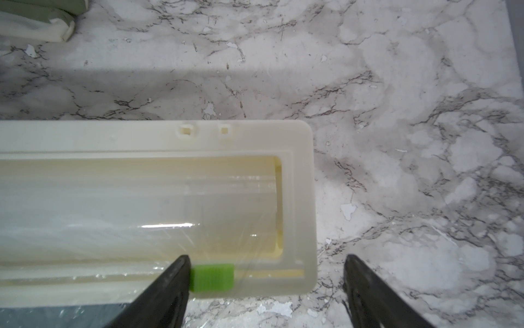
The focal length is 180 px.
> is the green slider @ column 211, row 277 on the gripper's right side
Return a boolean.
false
